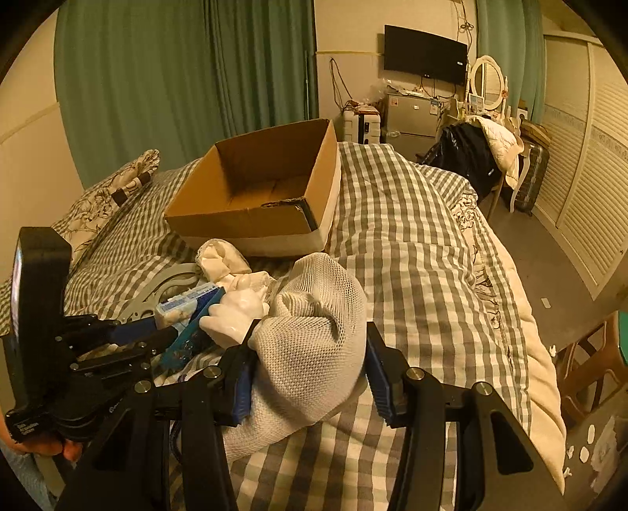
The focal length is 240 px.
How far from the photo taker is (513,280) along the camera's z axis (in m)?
0.361

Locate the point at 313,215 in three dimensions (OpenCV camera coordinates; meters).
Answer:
(-0.001, -0.050, 0.249)

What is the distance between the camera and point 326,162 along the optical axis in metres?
0.285

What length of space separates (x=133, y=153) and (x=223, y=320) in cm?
138.5

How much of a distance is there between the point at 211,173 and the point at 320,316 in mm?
378

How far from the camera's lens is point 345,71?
1525mm

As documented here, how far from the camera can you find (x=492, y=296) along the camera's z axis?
29.2 cm

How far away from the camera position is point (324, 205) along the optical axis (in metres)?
0.276

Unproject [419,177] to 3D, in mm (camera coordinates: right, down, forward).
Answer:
(165, -134, 336)

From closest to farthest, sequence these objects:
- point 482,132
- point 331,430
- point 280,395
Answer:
point 280,395, point 331,430, point 482,132

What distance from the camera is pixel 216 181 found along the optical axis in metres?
0.390

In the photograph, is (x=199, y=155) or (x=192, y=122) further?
(x=199, y=155)

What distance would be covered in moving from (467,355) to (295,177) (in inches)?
15.02

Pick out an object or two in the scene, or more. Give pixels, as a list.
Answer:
- white wardrobe (589, 165)
- mirror (487, 83)
- white mesh pouch (314, 334)
- wooden stool (589, 366)

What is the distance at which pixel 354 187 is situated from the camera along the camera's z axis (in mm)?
368

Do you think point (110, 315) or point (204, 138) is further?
point (204, 138)

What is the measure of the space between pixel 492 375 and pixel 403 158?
1.124ft

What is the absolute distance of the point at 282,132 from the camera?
0.341 m
